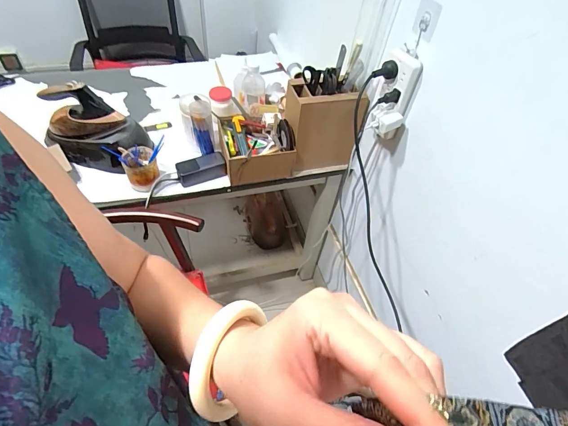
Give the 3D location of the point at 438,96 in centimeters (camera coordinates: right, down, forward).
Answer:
(34.1, -25.7, 76.3)

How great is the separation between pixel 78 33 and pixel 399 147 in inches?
60.24

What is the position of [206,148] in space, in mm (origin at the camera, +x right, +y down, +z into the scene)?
(-211, -175, 934)

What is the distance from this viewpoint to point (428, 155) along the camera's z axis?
83.1cm

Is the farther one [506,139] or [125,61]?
[125,61]

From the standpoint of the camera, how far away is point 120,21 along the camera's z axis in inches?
58.68

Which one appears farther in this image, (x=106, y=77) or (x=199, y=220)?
(x=106, y=77)

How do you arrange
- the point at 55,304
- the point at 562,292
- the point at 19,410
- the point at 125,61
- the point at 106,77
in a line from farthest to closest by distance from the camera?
the point at 125,61 > the point at 106,77 > the point at 562,292 > the point at 55,304 > the point at 19,410

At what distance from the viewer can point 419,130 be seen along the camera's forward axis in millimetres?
792

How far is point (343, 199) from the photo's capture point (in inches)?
41.69

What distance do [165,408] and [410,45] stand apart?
2.371 ft

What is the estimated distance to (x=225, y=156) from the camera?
35.20 inches

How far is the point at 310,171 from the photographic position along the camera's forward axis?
990 mm

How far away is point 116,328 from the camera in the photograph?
0.206 meters

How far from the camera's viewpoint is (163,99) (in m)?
1.130

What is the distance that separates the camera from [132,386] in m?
0.201

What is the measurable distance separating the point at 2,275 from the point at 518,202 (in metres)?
0.956

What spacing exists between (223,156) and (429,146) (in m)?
0.512

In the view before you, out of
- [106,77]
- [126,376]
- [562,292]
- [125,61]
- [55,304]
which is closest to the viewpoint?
[55,304]

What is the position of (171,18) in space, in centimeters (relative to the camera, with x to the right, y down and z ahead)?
(-48.5, -84.1, 148.1)

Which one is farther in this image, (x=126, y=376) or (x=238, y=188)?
(x=238, y=188)

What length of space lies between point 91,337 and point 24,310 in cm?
4.4

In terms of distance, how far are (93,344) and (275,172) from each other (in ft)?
2.558
